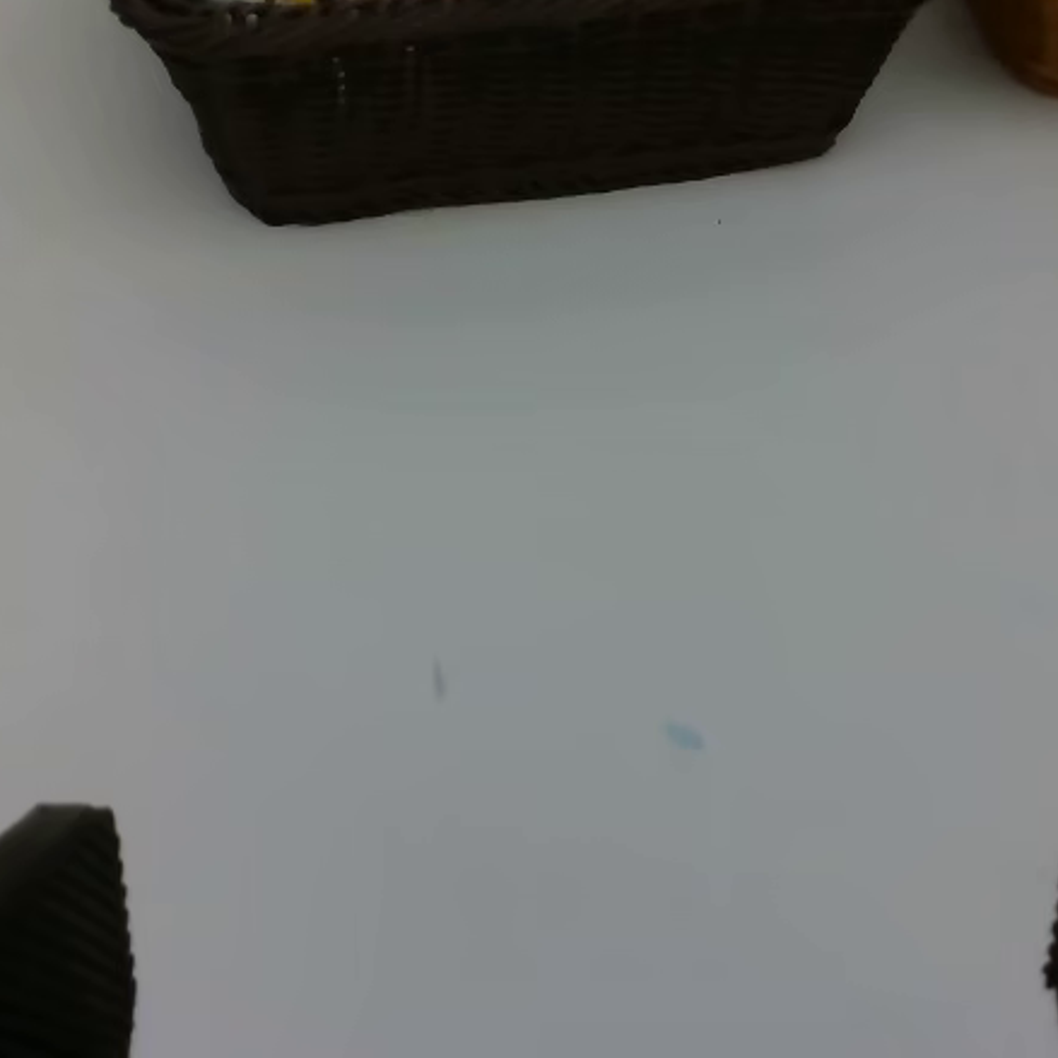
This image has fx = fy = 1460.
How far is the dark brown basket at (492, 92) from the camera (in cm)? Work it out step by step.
Actual size ≈ 19.8 cm
Opposite edges: (165, 62), (880, 62)
Apparent size = 880 - 165 = 715 px
Distance = focal length * actual size / apparent size = 1460 * 19.8 / 715 = 40.4 cm
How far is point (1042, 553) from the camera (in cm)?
37.0
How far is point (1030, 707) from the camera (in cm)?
34.0
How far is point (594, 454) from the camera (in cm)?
38.2
